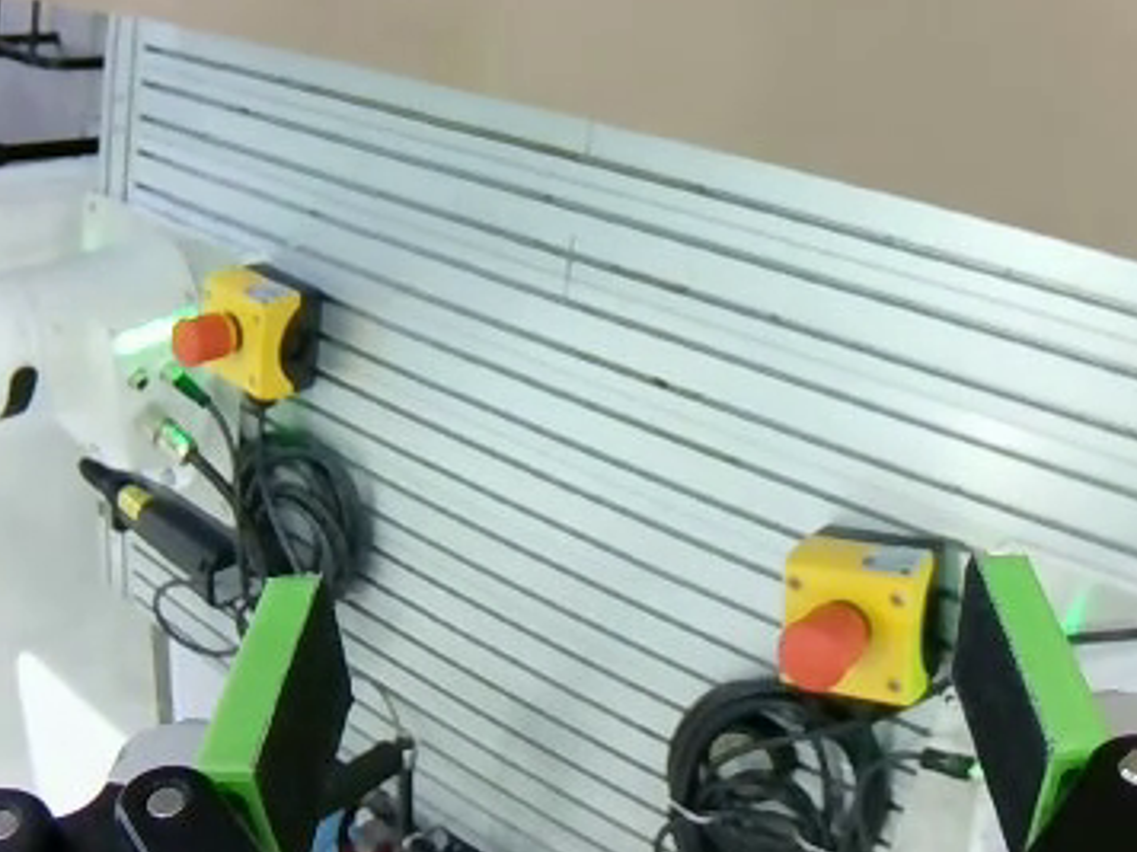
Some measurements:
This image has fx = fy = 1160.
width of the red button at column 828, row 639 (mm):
41
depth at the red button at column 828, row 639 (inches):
21.5
